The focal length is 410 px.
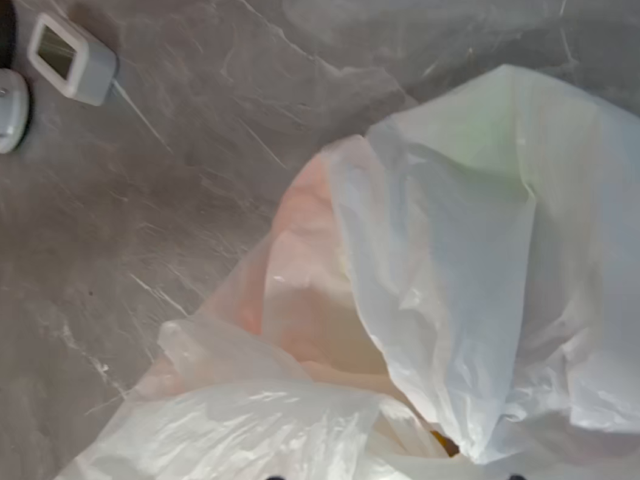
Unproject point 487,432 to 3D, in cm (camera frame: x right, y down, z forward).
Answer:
(5.5, 6.0, 12.4)

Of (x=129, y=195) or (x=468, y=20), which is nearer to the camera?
(x=468, y=20)

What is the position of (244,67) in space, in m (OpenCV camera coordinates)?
(-0.058, -0.131, 0.362)

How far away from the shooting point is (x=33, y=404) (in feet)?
1.631

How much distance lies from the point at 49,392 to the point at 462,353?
49.0 cm

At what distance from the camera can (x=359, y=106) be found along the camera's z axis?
29.9 centimetres

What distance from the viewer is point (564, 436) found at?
0.124 meters

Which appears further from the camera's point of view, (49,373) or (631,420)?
(49,373)

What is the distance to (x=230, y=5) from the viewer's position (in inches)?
14.79

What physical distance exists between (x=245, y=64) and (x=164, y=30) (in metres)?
0.108

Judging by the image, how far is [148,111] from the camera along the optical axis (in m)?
0.423

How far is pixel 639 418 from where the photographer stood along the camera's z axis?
4.29 inches

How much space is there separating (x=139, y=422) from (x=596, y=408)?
0.164 m

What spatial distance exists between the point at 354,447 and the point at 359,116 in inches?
8.73

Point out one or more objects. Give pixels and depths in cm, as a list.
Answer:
- knot (394, 448): 13.9 cm

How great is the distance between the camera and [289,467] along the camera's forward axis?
0.139m

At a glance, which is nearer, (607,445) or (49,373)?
(607,445)

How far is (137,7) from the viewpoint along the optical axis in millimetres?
441
